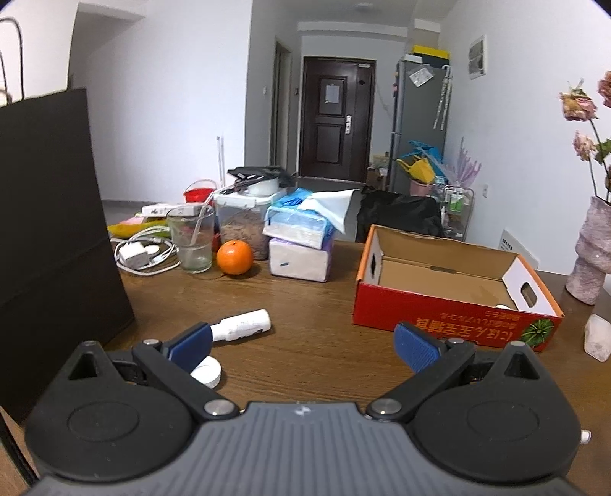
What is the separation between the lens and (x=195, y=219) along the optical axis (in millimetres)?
442

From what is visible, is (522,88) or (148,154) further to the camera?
(148,154)

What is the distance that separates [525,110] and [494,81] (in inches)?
20.54

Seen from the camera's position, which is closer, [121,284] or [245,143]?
[121,284]

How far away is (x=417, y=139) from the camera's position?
2.631 m

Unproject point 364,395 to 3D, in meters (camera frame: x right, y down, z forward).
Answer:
(0.065, 0.152, 0.278)

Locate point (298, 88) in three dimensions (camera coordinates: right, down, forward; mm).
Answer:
(-94, -2638, 3997)

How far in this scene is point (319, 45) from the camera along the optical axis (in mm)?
3700

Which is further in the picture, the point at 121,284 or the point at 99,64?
the point at 99,64

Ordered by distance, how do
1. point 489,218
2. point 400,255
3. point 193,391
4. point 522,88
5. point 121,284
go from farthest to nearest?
point 489,218 > point 522,88 > point 400,255 > point 121,284 > point 193,391

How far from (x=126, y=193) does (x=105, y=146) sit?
2.300 ft

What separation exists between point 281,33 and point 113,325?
12.598 feet

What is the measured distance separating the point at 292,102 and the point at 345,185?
1.528 m

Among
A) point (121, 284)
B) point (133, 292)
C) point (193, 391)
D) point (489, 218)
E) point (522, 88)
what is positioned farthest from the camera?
point (489, 218)

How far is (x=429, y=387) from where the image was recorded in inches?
2.63

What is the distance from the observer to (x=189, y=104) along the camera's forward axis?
7.892 feet

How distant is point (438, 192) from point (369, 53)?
319.6 centimetres

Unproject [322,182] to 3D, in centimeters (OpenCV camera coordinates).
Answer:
(28.2, -114.6, 444.1)

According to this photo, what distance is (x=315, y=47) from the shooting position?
3.727 metres

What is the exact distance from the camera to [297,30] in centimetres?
343.1

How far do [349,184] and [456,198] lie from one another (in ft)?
9.294

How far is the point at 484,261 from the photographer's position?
0.499m

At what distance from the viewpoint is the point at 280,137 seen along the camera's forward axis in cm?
376.5
